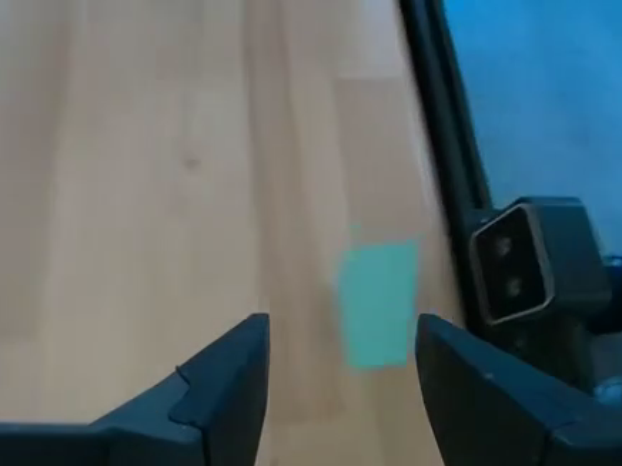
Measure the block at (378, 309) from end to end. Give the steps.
True span ≈ 6.7 cm
Edge pixels: (378, 244), (378, 366)
Span in pixels = 366 − 244 = 122 px
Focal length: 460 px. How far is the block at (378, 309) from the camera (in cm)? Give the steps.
Distance = focal length × true span / span in pixels = 460 × 6.7 / 122 = 25.3 cm
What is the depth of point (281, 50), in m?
0.30
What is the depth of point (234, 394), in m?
0.08
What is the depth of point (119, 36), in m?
0.28
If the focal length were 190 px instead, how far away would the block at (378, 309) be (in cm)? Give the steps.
Distance = focal length × true span / span in pixels = 190 × 6.7 / 122 = 10.4 cm
